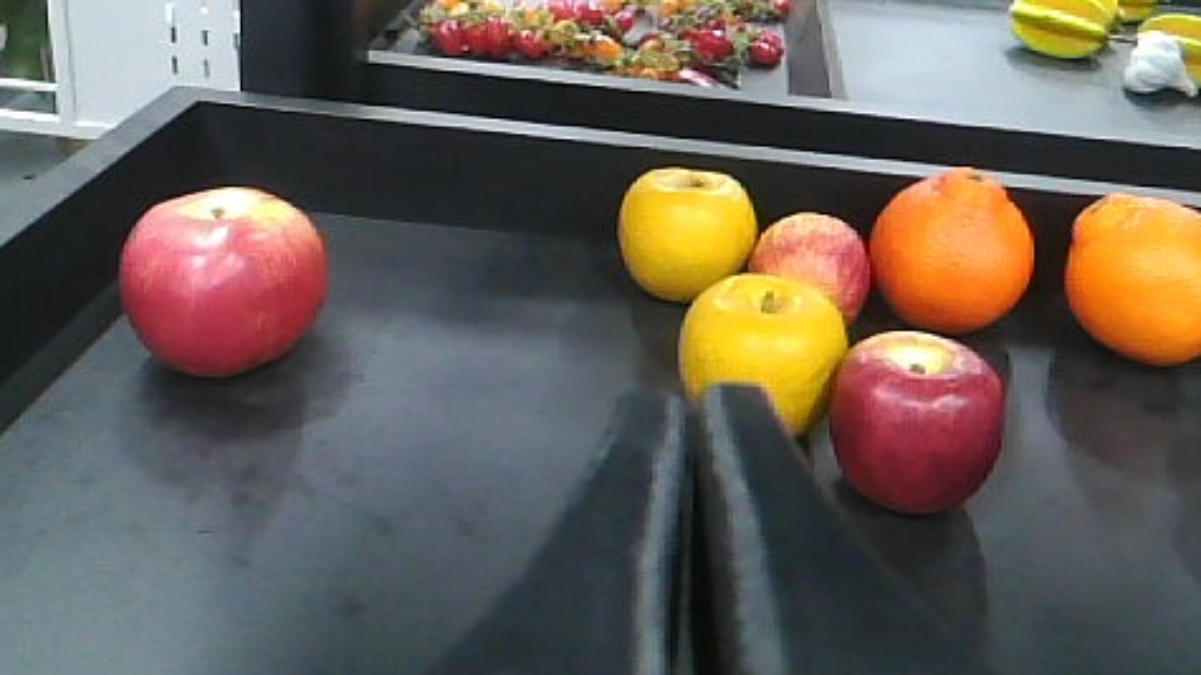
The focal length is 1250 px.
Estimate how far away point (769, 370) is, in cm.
58.7
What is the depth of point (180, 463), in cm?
56.4
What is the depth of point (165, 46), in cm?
154.0
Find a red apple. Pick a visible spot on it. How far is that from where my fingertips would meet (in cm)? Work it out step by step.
Where the fingertips would meet: pixel (697, 472), depth ≈ 12.0 cm
Red apple: pixel (223, 269), depth ≈ 59.0 cm
Forward = object depth - fingertip depth = 59.0 - 12.0 = 47.0 cm
Right of the fingertips ≈ -22.2 cm
Down from the fingertips ≈ 2.1 cm
Distance = sqrt(forward^2 + right^2 + down^2) = sqrt(47.0^2 + (-22.2)^2 + 2.1^2) = 52.0 cm
